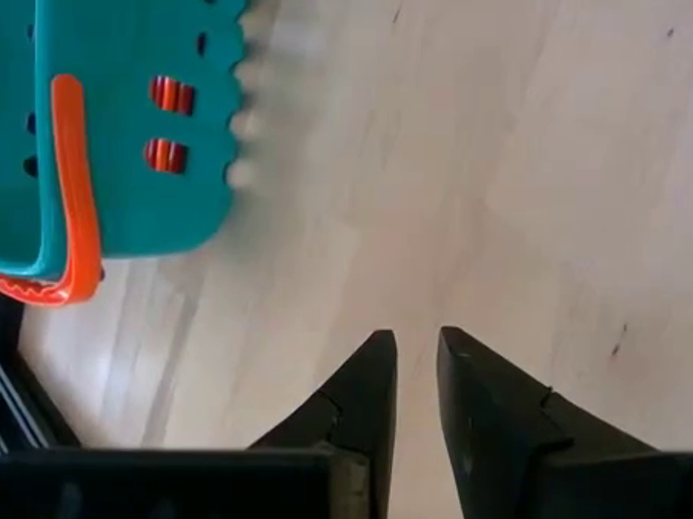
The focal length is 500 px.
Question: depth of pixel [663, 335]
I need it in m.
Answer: 0.143 meters

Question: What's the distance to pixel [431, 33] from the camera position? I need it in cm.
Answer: 19.4 centimeters

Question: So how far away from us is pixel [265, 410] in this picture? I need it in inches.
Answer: 9.9 inches

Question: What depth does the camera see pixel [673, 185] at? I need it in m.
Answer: 0.142 meters

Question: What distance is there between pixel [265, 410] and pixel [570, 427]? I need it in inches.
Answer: 8.3 inches

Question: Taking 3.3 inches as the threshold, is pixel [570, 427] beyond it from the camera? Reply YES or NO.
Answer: NO

